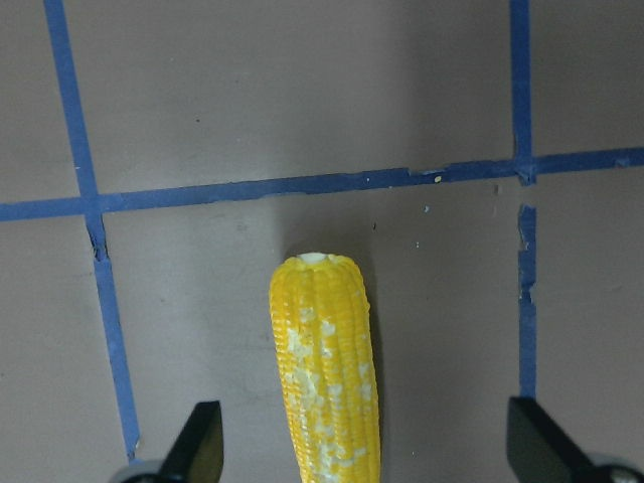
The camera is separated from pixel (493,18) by 9.4 in.
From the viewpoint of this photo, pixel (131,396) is 11.1 in away.
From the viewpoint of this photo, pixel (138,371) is 10.9 in away.
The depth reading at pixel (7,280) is 10.5 in.
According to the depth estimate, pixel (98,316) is 10.7 in from the camera.
